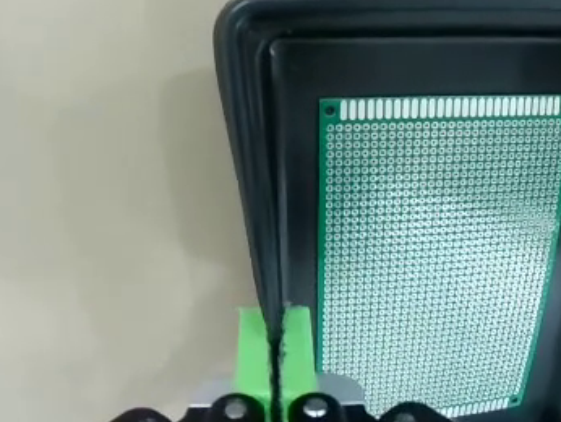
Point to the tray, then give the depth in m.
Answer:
[472,8], 0.115 m

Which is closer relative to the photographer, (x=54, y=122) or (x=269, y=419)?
(x=269, y=419)

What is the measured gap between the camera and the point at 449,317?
0.19m

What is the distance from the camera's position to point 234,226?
0.559 feet

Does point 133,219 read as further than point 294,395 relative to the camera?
Yes

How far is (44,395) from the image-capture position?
7.44 inches

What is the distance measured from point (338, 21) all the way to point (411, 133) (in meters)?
0.05

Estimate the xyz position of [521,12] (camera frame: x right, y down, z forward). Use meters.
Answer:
(0.053, -0.043, 0.116)

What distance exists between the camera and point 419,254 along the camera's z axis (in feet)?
0.58

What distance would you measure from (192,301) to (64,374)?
0.180 ft

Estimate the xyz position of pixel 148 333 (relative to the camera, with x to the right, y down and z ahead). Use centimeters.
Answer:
(-4.2, 4.0, 18.2)

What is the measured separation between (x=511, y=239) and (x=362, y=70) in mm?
78

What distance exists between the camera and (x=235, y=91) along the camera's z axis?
0.378 feet

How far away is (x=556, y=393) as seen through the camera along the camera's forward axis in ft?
0.64

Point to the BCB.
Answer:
(440, 244)

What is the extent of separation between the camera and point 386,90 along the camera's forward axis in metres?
0.14

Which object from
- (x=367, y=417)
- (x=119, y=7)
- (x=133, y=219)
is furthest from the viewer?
(x=133, y=219)

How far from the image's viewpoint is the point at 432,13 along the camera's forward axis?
11.6 centimetres

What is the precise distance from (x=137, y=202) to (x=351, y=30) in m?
0.08
